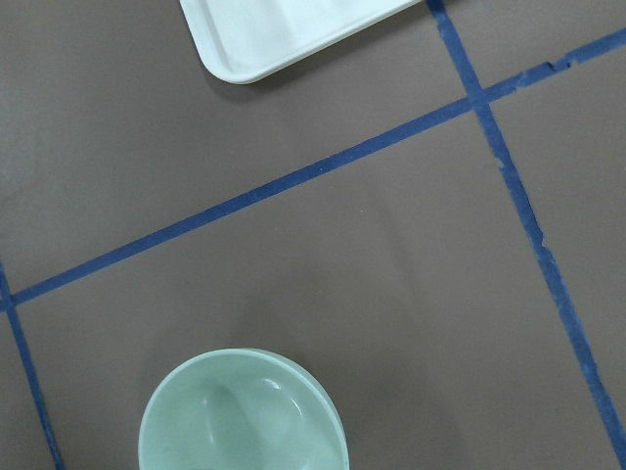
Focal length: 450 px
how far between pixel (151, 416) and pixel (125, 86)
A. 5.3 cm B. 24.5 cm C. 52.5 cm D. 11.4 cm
B
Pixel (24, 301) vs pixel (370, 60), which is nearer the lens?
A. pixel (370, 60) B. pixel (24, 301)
A
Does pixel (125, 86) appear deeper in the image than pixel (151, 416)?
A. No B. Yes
B
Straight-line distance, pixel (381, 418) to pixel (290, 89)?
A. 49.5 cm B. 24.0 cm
B
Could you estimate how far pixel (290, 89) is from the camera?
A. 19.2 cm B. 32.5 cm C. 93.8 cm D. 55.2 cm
B
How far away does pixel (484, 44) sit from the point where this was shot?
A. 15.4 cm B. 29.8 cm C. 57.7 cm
B
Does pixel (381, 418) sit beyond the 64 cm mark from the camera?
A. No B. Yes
A
